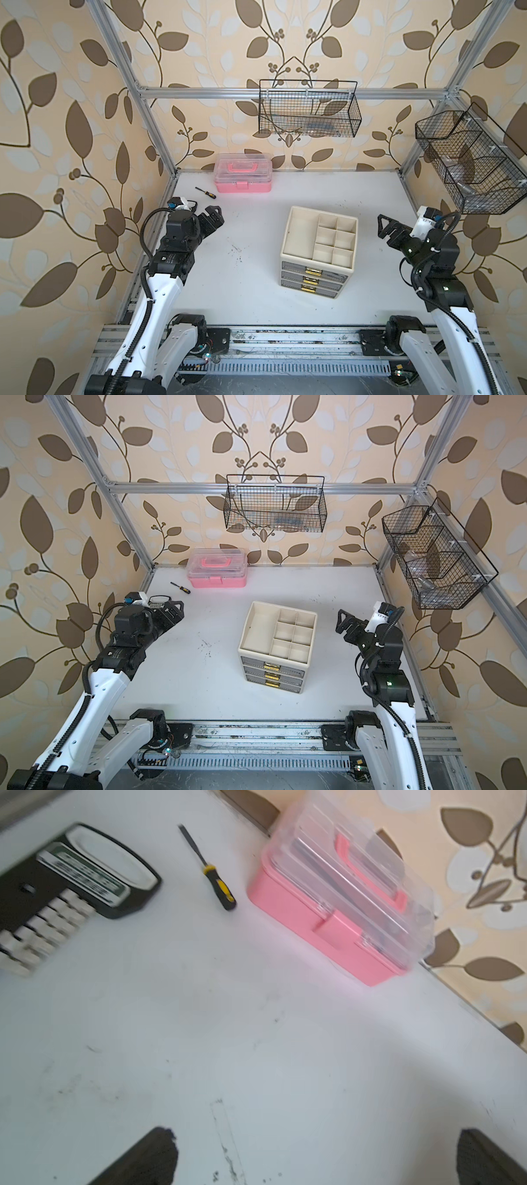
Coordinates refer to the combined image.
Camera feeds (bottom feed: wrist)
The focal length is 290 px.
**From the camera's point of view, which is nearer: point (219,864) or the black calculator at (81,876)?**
The black calculator at (81,876)

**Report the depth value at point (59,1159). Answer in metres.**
0.254 metres

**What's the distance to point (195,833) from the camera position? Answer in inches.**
16.7 inches

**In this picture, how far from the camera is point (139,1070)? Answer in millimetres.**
296 millimetres

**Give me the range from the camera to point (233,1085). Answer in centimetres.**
32.5 centimetres

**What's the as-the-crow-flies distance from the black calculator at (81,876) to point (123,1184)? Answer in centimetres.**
31.6 centimetres

